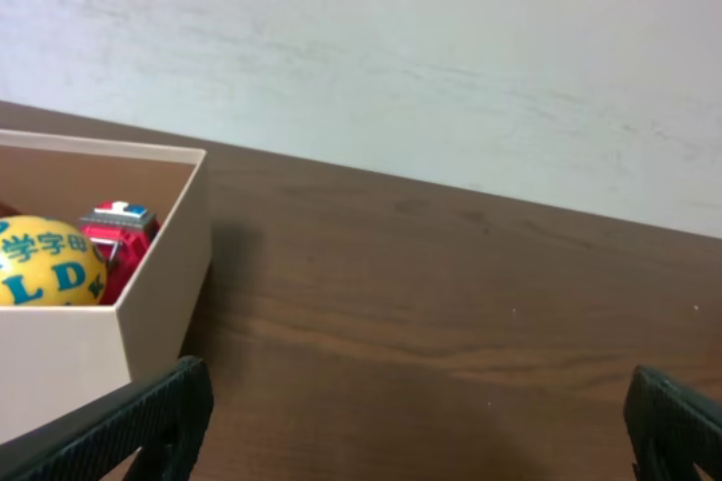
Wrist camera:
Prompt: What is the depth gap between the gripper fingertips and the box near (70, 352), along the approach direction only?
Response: 78 millimetres

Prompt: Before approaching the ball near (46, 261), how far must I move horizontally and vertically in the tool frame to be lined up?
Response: Left by 175 millimetres, then down by 23 millimetres

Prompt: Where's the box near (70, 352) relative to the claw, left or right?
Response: Left

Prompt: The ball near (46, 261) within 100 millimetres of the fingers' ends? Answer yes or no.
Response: No

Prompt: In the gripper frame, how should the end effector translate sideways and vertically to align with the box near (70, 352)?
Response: Left by 150 millimetres, then down by 52 millimetres

